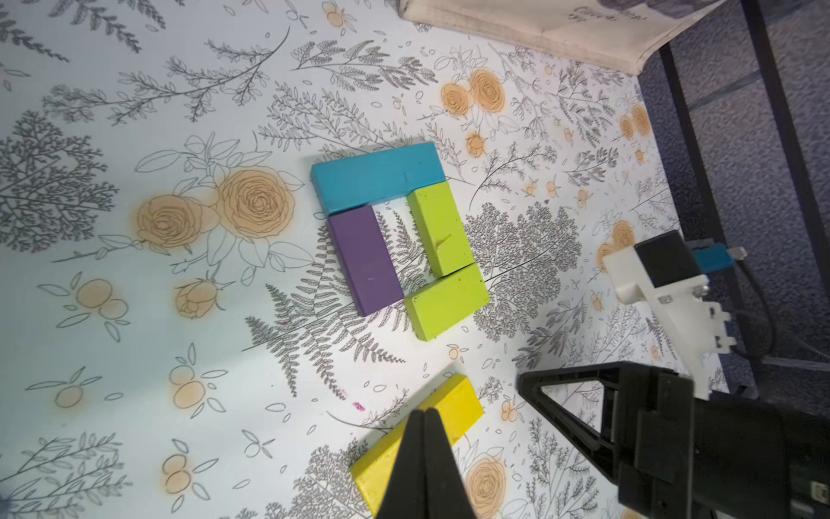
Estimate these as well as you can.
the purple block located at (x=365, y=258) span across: 1.2 inches.
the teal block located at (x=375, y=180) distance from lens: 7.5 inches.
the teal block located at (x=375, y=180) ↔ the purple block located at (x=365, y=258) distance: 1.9 inches.
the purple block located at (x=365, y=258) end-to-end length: 2.4 inches.
